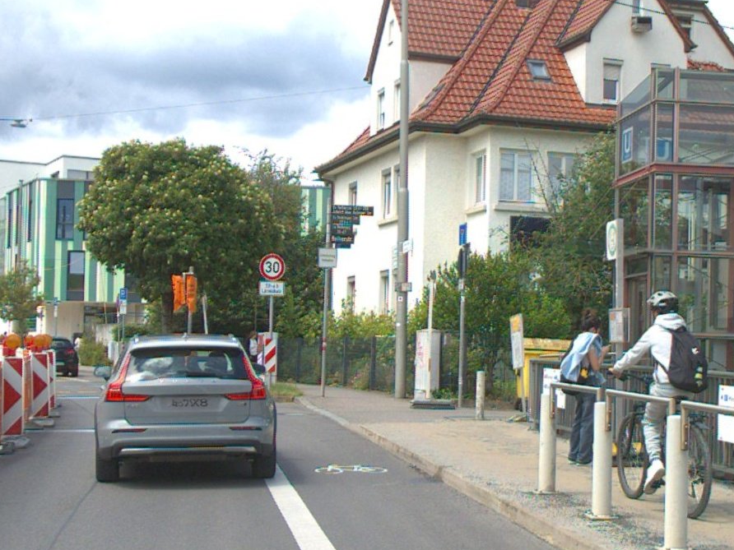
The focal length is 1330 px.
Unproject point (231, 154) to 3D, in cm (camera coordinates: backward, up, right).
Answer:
(-4281, 365, -433)

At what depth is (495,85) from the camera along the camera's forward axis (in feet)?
132

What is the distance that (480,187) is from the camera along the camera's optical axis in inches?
1563

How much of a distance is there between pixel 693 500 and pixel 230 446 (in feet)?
15.2

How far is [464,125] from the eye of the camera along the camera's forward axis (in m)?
39.1

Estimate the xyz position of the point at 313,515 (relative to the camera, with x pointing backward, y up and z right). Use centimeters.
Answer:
(-1073, -187, -43)

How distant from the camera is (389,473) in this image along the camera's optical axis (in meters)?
13.9

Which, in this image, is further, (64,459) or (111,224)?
(111,224)

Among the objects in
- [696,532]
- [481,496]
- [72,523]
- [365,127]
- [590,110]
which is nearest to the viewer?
[696,532]

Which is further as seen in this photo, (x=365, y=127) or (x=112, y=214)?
(x=365, y=127)

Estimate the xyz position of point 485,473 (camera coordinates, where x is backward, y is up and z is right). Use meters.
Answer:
(-12.63, -1.80, 1.14)

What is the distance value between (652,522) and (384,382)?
2342 centimetres

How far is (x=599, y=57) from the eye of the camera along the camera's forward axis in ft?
131

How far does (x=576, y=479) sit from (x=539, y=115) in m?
27.0

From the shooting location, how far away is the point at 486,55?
42548 mm

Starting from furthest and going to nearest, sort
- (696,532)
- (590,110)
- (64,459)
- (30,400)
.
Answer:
(590,110)
(30,400)
(64,459)
(696,532)

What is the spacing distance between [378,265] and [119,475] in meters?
30.7

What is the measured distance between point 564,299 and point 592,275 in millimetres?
1229

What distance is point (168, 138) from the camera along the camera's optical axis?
42.4 meters

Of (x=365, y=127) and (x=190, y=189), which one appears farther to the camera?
(x=365, y=127)

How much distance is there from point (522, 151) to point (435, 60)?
561cm

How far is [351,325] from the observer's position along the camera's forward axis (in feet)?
127

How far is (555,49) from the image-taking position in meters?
41.2
